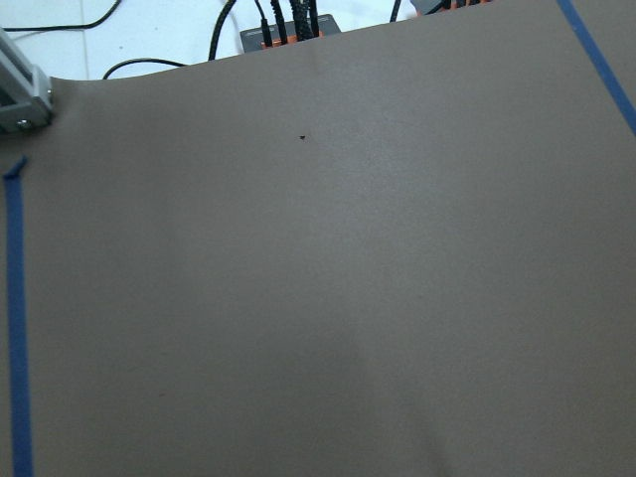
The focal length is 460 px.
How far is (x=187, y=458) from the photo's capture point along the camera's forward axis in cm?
23.3

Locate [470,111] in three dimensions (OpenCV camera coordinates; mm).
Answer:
(102, -84, 310)

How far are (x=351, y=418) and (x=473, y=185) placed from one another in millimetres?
159

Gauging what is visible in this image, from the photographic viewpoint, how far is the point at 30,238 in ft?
0.913

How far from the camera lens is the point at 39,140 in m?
0.303

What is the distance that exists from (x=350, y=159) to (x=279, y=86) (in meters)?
0.075

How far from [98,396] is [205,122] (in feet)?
0.586

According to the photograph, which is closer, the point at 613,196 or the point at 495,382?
the point at 495,382

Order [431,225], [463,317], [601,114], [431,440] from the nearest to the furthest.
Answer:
[431,440]
[463,317]
[431,225]
[601,114]

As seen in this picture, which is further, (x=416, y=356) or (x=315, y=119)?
(x=315, y=119)

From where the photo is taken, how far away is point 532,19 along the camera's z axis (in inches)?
13.37

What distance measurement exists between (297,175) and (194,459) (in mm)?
171

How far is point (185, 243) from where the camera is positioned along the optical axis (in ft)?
0.906

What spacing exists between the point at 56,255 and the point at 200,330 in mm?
101

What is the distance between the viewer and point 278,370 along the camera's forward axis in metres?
0.249

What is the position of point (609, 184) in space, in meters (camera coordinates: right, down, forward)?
(0.182, -0.033, 0.288)

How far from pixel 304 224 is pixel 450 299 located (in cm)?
9.6

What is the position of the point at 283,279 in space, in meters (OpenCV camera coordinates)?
(-0.021, 0.025, 0.267)

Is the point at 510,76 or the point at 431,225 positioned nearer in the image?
the point at 431,225

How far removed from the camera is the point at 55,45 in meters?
0.472

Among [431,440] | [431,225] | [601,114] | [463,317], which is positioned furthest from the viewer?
[601,114]

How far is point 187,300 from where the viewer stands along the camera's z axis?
0.263 meters

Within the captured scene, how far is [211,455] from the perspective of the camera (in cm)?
23.4
